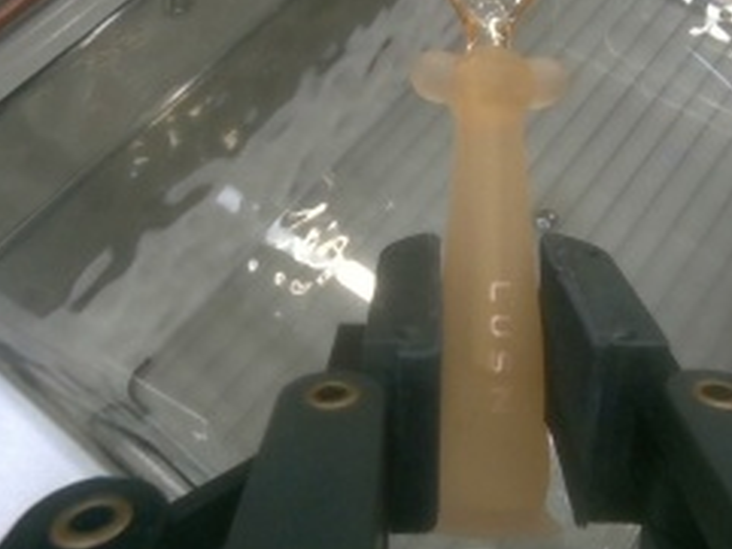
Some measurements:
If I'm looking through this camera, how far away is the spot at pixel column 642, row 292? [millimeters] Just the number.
206
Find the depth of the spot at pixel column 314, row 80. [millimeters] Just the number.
203
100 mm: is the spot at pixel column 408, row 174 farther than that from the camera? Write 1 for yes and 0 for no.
1
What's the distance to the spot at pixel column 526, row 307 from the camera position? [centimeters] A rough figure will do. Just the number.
8
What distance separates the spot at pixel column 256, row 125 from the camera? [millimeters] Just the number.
194
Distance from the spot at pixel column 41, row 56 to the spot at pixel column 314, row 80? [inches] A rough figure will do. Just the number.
6
